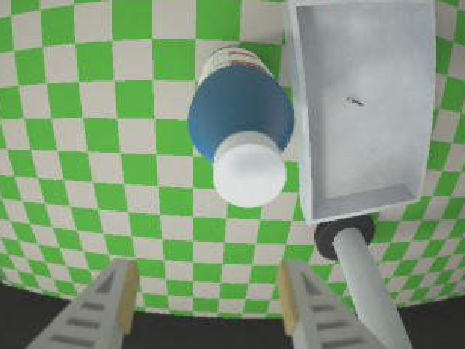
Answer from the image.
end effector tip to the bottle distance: 0.082 metres
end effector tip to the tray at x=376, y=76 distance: 0.306 metres
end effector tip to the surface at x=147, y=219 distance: 0.329 metres
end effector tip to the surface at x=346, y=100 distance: 0.288 metres
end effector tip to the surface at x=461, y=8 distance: 0.407 metres
